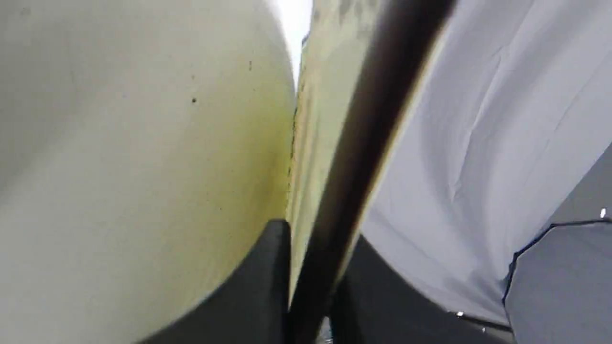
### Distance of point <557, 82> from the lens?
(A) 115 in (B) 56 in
B

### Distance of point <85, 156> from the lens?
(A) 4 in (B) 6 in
A

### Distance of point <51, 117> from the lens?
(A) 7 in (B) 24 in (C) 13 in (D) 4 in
D

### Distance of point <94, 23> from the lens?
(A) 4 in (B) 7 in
A

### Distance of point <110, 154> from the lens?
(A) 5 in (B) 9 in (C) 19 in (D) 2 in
A

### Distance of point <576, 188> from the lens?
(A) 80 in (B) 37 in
A

